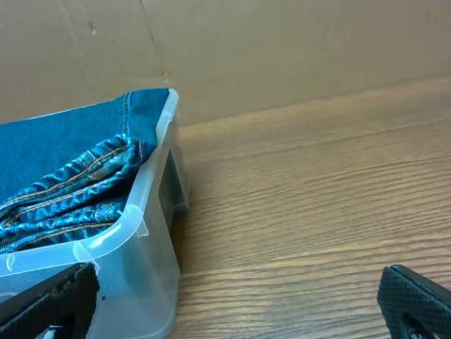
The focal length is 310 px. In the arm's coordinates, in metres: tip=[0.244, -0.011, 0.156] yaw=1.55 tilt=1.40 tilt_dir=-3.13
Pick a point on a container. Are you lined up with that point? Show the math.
Container: pixel (131, 254)
Going straight down, the gripper lands: below the image
Error right in the image ≈ -0.085 m
Error up in the image ≈ 0.074 m
Image right, in the arm's axes = (cos(yaw), sin(yaw)) = (cos(1.55), sin(1.55)) = (0.021, 1.000)
Image up, in the arm's axes = (-sin(yaw), cos(yaw)) = (-1.000, 0.021)
Move = error right * image right + error up * image up = -0.085 * (0.021, 1.000) + 0.074 * (-1.000, 0.021) = (-0.076, -0.083) m
Target = tip + move = (0.244, -0.011) + (-0.076, -0.083) = (0.168, -0.094) m
Distance to move = sqrt((-0.076)^2 + (-0.083)^2) = 0.113 m
Lined up (within 0.02 m)? 0.113 >= 0.02, so no
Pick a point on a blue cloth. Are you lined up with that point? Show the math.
Blue cloth: pixel (100, 131)
Going straight down, the gripper lands: below the image
Error right in the image ≈ -0.162 m
Error up in the image ≈ 0.235 m
Image right, in the arm's axes = (cos(yaw), sin(yaw)) = (cos(1.55), sin(1.55)) = (0.021, 1.000)
Image up, in the arm's axes = (-sin(yaw), cos(yaw)) = (-1.000, 0.021)
Move = error right * image right + error up * image up = -0.162 * (0.021, 1.000) + 0.235 * (-1.000, 0.021) = (-0.238, -0.157) m
Target = tip + move = (0.244, -0.011) + (-0.238, -0.157) = (0.006, -0.168) m
Distance to move = sqrt((-0.238)^2 + (-0.157)^2) = 0.285 m
Lined up (within 0.02 m)? 0.285 >= 0.02, so no
